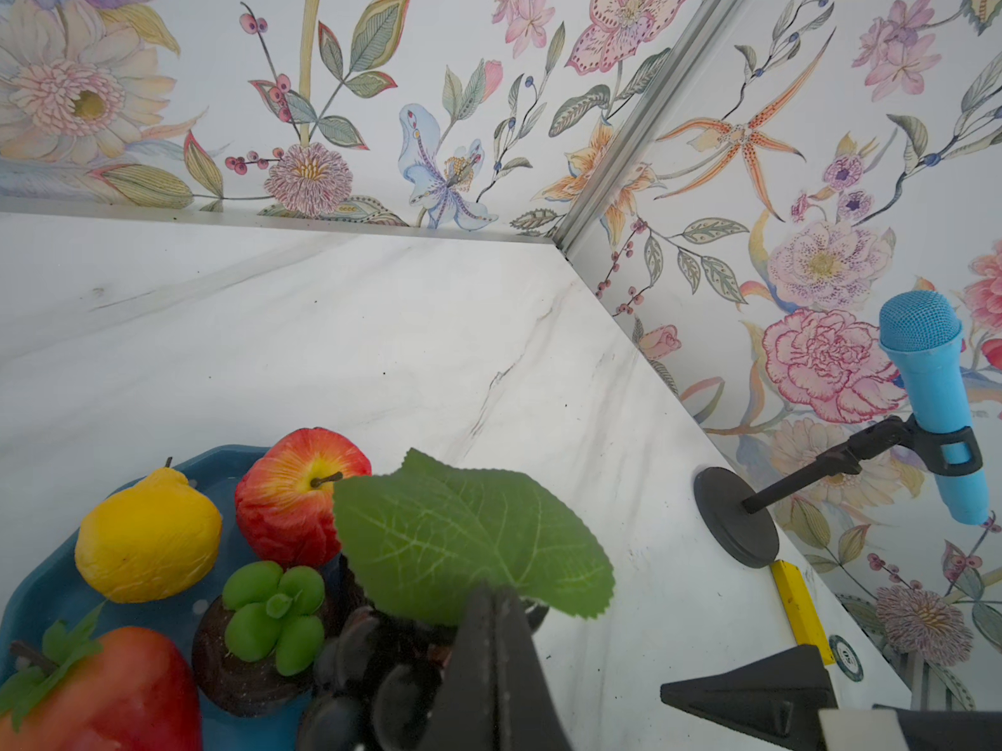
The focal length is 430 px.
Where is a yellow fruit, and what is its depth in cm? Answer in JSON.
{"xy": [147, 540], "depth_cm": 18.7}
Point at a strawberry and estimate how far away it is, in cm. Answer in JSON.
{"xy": [95, 699], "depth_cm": 15.5}
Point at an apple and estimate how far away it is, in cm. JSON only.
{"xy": [299, 500], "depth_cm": 21.5}
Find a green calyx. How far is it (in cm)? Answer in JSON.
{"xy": [254, 652], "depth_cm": 17.8}
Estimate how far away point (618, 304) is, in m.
0.76
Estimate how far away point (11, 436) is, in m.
0.23
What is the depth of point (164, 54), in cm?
32.4
